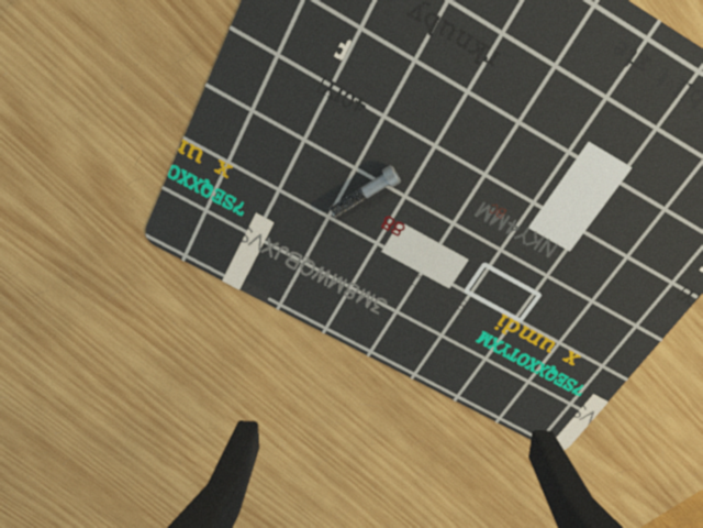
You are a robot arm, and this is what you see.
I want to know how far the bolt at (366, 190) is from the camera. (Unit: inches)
13.1 inches
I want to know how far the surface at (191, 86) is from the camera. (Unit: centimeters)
32.8 centimeters
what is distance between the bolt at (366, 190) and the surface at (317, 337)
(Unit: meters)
0.114 meters
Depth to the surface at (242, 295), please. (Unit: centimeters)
37.4 centimeters
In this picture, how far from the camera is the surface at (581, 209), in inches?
13.3 inches
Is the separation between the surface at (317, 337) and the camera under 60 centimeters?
yes
